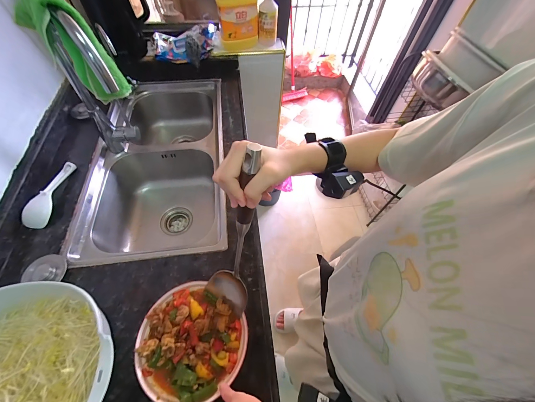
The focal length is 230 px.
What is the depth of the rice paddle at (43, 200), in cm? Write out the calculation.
Opposite edges: (68, 161), (32, 228)
True span ≈ 20.1 cm
Apparent span = √((68 - 32)² + (228 - 161)²) = 76 px
Depth = focal length · true span / apparent span = 230 · 20.1 / 76 = 60.8 cm
